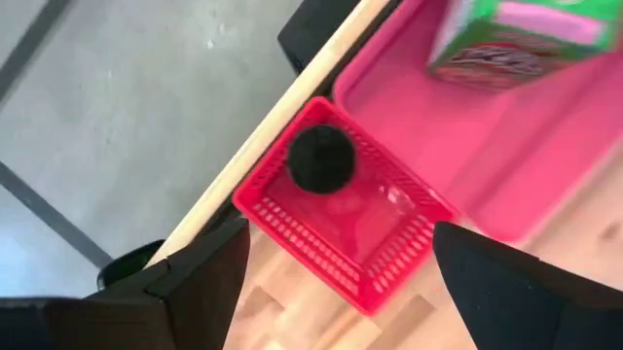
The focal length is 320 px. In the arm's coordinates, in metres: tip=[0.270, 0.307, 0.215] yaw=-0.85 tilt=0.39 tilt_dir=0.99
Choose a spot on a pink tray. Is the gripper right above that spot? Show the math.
Pink tray: at (502, 149)
Going straight down, the gripper lands at: (348, 203)
Offset right in the picture ≈ 0.145 m
Offset up in the picture ≈ 0.052 m
Picture right, in the arm's axes = (cos(yaw), sin(yaw)) = (cos(-0.85), sin(-0.85)) = (0.660, -0.751)
Picture up, in the arm's axes = (-sin(yaw), cos(yaw)) = (0.751, 0.660)
Move = offset right × picture right + offset up × picture up = 0.145 × (0.660, -0.751) + 0.052 × (0.751, 0.660) = (0.135, -0.075) m
New position = tip + move = (0.270, 0.307) + (0.135, -0.075) = (0.405, 0.232) m
Distance to move = √(0.135² + (-0.075)²) = 0.154 m
Lined up (within 0.02 m)? 0.154 ≥ 0.02, so no
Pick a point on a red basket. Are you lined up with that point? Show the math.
Red basket: at (355, 231)
Going straight down, the gripper lands at: (348, 203)
Offset right in the picture ≈ 0.007 m
Offset up in the picture ≈ -0.028 m
Picture right, in the arm's axes = (cos(yaw), sin(yaw)) = (cos(-0.85), sin(-0.85)) = (0.660, -0.751)
Picture up, in the arm's axes = (-sin(yaw), cos(yaw)) = (0.751, 0.660)
Move = offset right × picture right + offset up × picture up = 0.007 × (0.660, -0.751) + (-0.028) × (0.751, 0.660) = (-0.016, -0.024) m
New position = tip + move = (0.270, 0.307) + (-0.016, -0.024) = (0.254, 0.283) m
Distance to move = √((-0.016)² + (-0.024)²) = 0.029 m
Lined up (within 0.02 m)? 0.029 ≥ 0.02, so no
